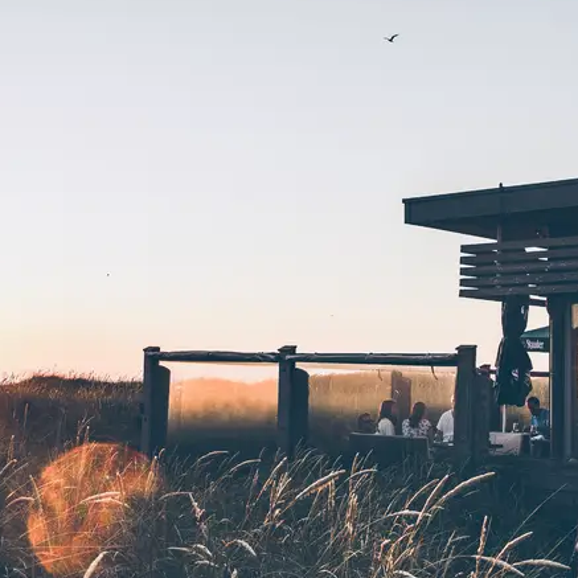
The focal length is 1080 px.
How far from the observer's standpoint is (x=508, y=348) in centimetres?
1337

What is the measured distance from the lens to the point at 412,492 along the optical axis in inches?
335

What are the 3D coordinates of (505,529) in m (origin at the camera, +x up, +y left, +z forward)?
(-1.97, -1.78, 8.82)

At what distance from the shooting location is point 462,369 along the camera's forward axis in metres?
10.4

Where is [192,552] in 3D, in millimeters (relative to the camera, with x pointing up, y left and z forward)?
(-1062, 389, 4371)

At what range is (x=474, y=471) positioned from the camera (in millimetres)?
9886

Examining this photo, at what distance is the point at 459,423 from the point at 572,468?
1.19m

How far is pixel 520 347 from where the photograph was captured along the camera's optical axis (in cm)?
1339

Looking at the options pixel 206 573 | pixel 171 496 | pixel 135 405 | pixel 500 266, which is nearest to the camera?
pixel 206 573

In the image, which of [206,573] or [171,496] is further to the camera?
[171,496]

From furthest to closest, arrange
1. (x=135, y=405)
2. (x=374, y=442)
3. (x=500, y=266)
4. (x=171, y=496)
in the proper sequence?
(x=135, y=405)
(x=500, y=266)
(x=374, y=442)
(x=171, y=496)

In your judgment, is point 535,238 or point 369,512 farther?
point 535,238

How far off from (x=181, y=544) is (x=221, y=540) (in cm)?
20

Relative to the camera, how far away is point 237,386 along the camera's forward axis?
12053mm

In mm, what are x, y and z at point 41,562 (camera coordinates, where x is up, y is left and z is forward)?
(-1182, 1068, 4690)

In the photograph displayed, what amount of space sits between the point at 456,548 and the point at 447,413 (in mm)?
5876

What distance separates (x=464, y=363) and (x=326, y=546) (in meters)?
5.40

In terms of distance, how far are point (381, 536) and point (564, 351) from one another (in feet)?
27.3

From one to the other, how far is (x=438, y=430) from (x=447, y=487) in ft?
13.3

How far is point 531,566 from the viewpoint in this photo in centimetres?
811

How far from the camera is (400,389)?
1408cm

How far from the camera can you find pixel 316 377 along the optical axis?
11747 mm

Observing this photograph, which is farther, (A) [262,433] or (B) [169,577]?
(A) [262,433]
